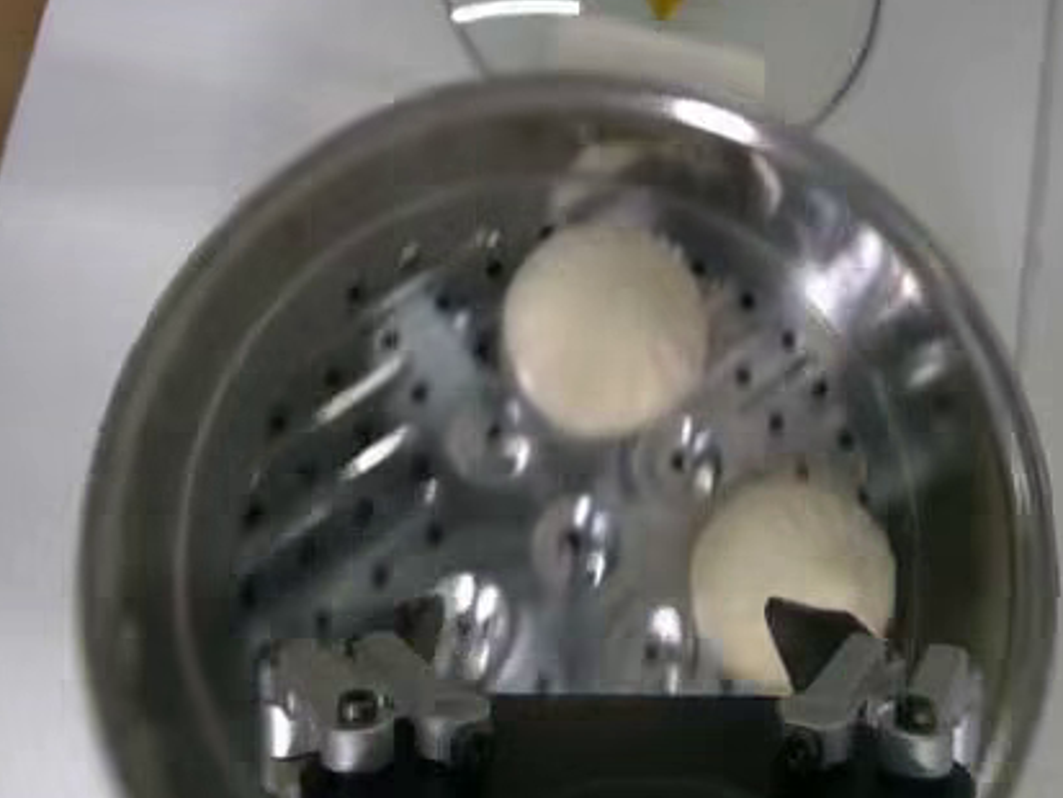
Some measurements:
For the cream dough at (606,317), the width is 3.0 inches.
